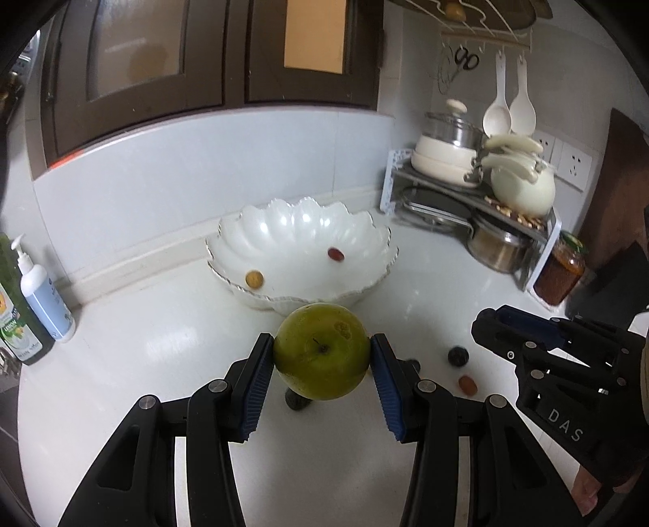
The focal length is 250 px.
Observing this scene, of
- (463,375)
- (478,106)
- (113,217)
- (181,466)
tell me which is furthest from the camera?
(478,106)

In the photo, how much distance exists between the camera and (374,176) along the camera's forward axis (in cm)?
60.7

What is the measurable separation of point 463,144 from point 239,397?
0.559 m

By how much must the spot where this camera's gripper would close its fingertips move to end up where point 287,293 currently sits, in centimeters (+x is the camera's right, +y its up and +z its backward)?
(-5.1, 0.7, -23.2)

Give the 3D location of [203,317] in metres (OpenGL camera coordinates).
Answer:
(-0.168, -0.060, -0.323)

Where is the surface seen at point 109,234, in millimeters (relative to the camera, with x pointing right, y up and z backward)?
(-360, 69, -305)

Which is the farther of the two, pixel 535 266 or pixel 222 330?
pixel 535 266

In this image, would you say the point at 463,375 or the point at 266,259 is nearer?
the point at 463,375

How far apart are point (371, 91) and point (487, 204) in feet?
1.347

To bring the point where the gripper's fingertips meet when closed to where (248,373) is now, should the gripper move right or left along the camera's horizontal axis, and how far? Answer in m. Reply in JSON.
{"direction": "left", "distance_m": 0.027}

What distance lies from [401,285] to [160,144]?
45.7 centimetres

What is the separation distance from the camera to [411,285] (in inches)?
15.83

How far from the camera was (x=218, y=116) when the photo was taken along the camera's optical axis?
0.322 m

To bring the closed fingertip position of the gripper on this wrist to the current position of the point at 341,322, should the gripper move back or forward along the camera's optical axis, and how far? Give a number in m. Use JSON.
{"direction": "back", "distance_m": 0.020}

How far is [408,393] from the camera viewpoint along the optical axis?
7.3 centimetres

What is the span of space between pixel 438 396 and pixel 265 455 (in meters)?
0.203

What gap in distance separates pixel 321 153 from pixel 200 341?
1.379 feet

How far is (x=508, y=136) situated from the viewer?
0.328 m

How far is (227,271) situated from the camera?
0.349m

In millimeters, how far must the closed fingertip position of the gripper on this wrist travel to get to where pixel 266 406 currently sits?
157

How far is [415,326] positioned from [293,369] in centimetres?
27.1

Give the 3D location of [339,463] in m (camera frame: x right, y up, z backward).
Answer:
(0.017, -0.180, -0.188)

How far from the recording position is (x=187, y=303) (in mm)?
339

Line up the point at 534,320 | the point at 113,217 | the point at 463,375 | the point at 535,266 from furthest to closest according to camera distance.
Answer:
the point at 535,266 → the point at 113,217 → the point at 463,375 → the point at 534,320

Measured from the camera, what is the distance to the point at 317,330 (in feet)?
0.351

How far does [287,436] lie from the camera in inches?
8.21

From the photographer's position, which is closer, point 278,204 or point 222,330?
point 222,330
